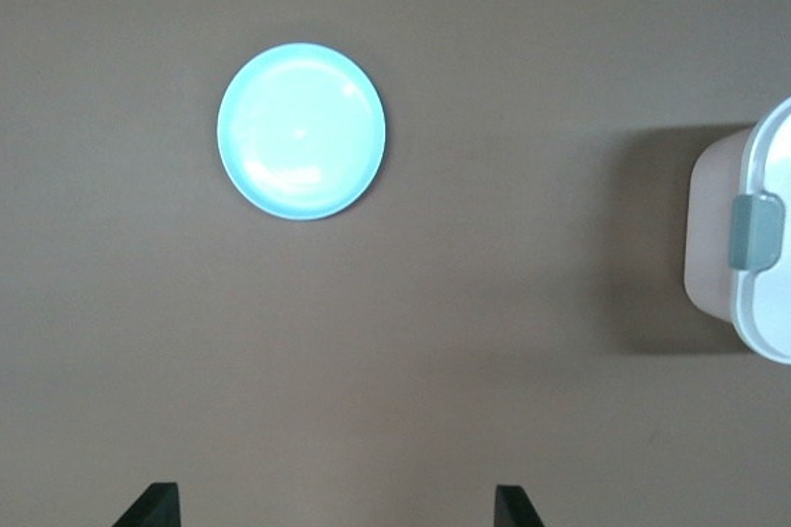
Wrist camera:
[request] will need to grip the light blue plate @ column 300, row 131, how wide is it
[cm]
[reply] 18.4
